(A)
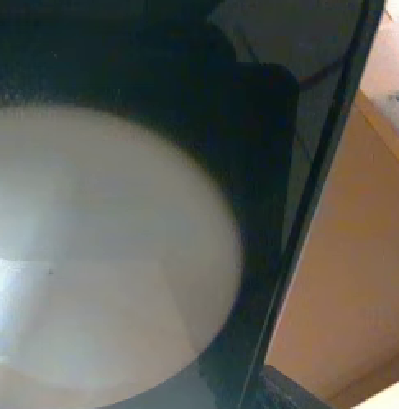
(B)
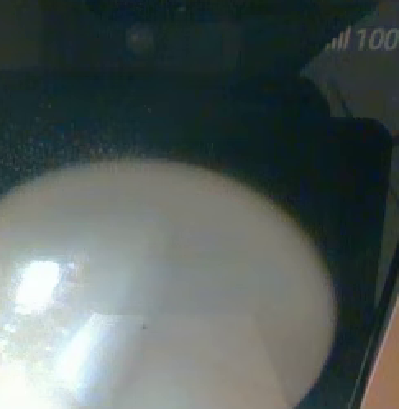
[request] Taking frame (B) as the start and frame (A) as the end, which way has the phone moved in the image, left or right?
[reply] left
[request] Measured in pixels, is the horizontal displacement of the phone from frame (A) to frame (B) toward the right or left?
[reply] right
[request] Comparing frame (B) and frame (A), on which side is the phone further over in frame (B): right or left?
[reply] right
